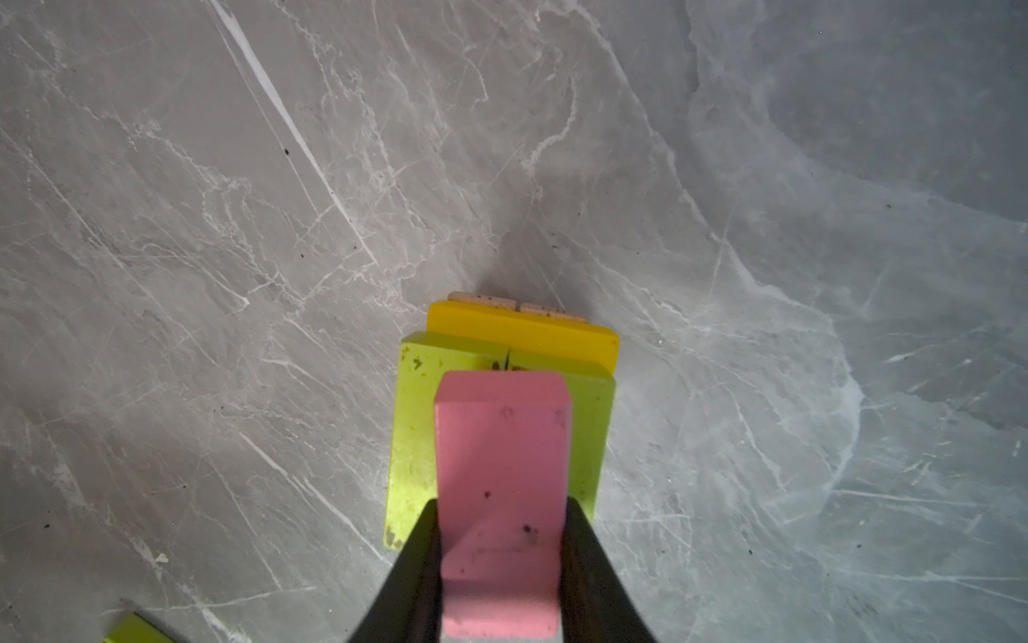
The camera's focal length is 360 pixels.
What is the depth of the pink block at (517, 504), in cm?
7.9
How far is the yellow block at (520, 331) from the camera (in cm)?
11.2
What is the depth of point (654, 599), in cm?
18.6
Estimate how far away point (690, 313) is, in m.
0.17
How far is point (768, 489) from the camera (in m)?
0.17
